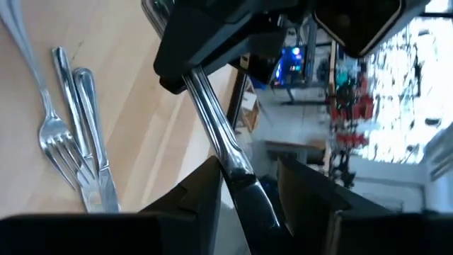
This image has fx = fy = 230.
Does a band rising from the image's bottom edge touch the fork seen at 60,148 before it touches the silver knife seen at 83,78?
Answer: yes
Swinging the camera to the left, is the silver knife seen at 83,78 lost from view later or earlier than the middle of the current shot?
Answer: later
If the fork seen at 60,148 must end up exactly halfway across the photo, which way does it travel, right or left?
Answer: right
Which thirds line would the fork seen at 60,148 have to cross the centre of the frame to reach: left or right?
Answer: right
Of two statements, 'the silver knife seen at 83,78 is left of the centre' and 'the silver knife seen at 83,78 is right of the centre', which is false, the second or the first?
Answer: the second
